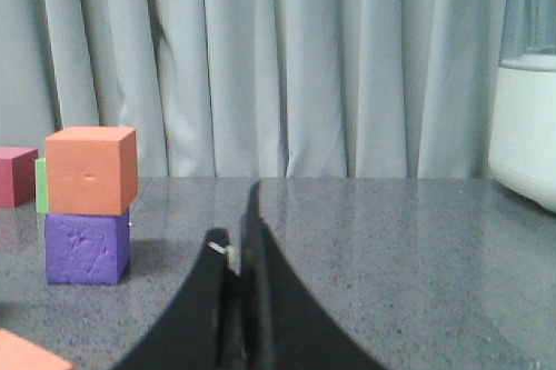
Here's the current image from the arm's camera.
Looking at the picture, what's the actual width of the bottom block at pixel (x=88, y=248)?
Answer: 2.7 inches
